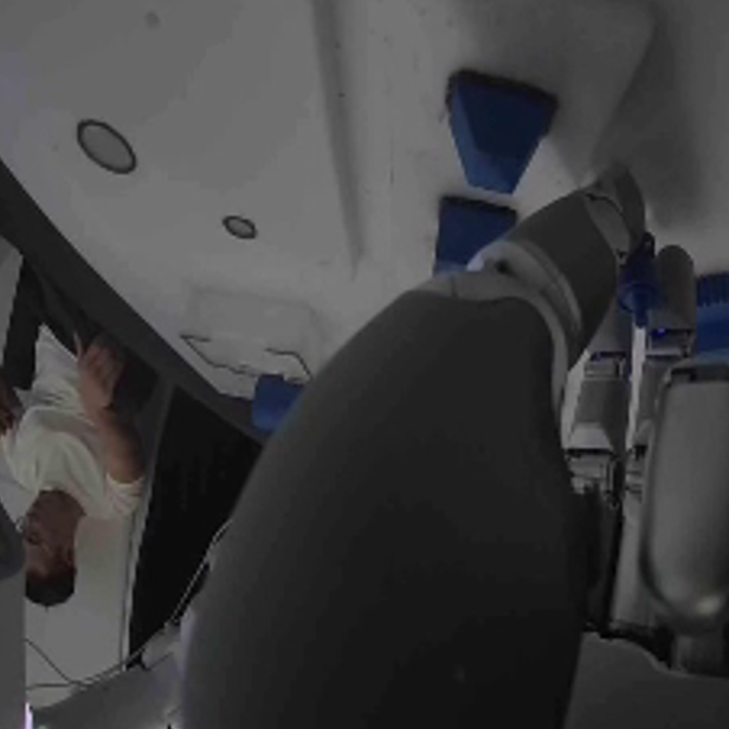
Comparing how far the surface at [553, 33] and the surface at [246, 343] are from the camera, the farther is the surface at [246, 343].
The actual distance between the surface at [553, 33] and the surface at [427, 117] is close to 35mm.
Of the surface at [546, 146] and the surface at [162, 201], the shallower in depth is the surface at [546, 146].
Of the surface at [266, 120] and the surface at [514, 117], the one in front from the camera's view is the surface at [514, 117].
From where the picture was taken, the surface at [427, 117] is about 100mm away.
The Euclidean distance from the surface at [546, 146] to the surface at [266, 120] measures 74mm.
